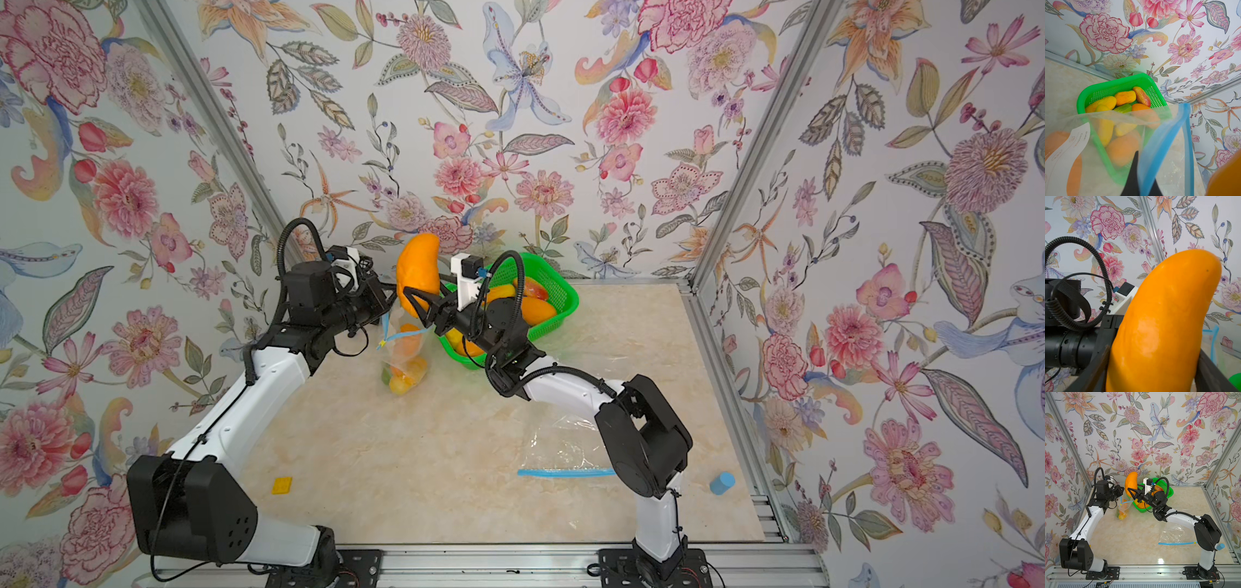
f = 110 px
How far above or below the gripper's pointing line is the mango at (x=1164, y=318) in the wrist camera image in inches?
Answer: Offset is 1.7 in up.
What lateral offset separates the mango at (x=1164, y=318) from the gripper's fingertips in inches?
Answer: That's 0.2 in right.
